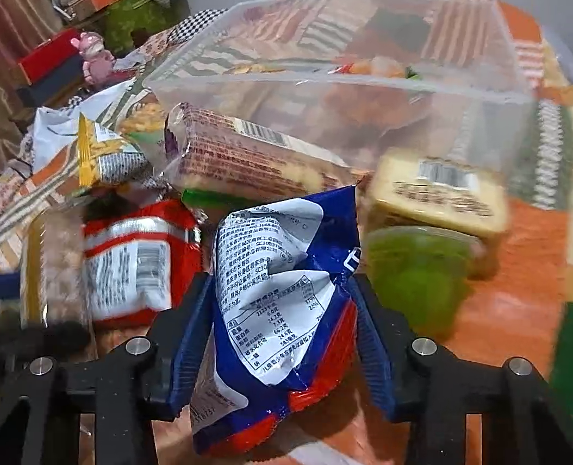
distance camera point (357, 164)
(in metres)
Around 0.206 metres.
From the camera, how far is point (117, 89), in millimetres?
Around 713 millimetres.
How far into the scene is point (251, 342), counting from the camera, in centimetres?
It's roughly 9.3 centimetres from the lens.
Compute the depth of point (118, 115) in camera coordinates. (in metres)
0.337 metres, roughly.
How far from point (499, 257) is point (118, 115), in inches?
Estimated: 15.3 inches.
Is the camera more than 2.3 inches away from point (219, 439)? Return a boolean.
True
